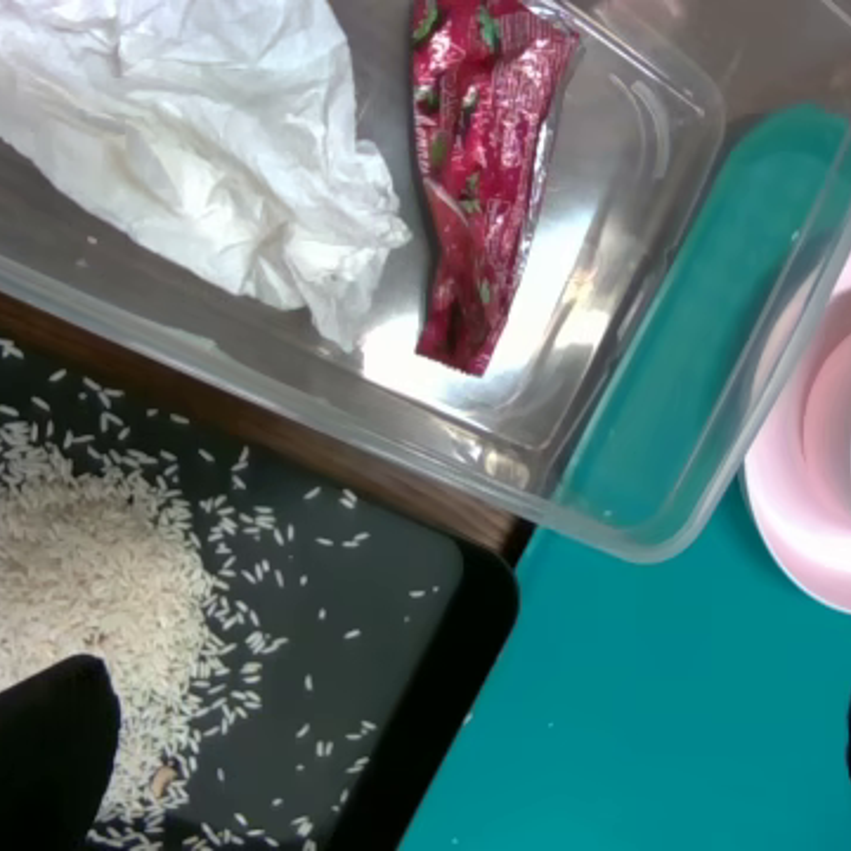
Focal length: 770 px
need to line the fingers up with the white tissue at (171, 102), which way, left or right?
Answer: left
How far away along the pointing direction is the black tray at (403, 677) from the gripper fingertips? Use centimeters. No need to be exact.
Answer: 17 centimeters
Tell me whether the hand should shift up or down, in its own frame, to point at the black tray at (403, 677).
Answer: down
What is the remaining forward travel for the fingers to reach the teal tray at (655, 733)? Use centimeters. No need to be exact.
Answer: 19 centimeters
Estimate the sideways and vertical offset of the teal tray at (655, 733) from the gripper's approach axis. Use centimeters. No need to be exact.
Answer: right by 8 centimeters / down by 22 centimeters
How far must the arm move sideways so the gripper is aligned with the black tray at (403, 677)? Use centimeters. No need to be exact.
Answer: left by 4 centimeters
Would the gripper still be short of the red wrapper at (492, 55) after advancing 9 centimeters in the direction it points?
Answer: yes
